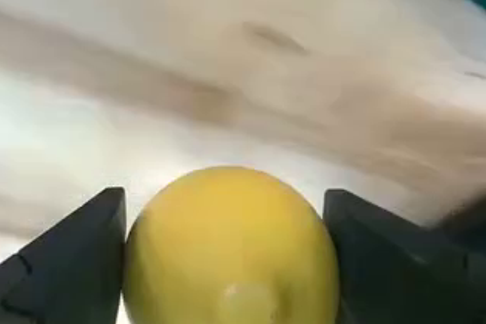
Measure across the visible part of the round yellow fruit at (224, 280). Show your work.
Real size ≈ 3.9 cm
Edges: (124, 280), (337, 280)
Apparent size = 337 - 124 = 213 px
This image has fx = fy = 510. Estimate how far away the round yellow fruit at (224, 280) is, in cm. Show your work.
Depth = focal length × real size / apparent size = 510 × 3.9 / 213 = 9.3 cm
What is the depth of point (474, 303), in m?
0.062
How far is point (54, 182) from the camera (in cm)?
15.4
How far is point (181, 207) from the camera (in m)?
0.094
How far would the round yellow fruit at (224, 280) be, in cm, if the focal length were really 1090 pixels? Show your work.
Depth = focal length × real size / apparent size = 1090 × 3.9 / 213 = 20.0 cm
